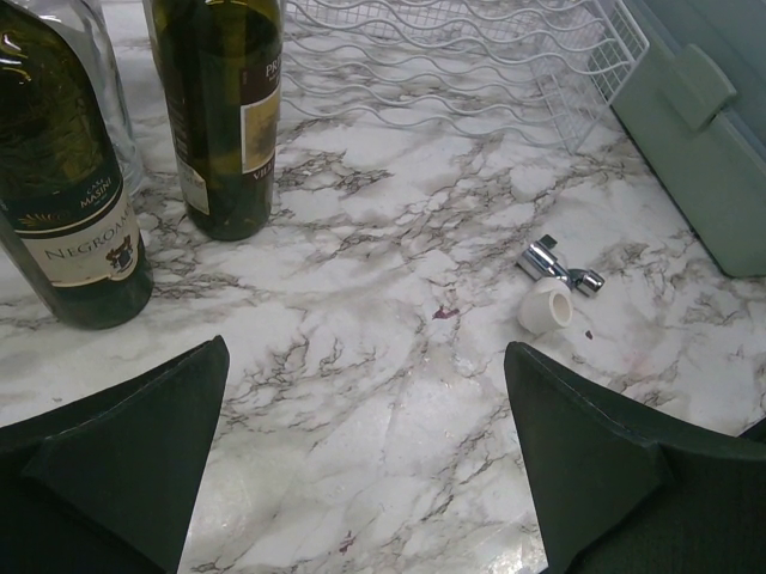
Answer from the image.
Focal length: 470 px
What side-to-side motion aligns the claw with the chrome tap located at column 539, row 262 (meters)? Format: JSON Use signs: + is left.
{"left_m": -0.155}
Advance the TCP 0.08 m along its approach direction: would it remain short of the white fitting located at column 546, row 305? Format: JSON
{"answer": true}
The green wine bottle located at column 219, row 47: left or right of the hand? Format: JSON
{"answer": "left"}
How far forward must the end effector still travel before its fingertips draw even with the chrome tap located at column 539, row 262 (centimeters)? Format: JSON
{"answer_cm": 23.3}
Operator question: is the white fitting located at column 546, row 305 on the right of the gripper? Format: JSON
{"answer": true}
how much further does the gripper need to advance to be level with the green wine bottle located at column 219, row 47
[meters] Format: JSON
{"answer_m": 0.196}
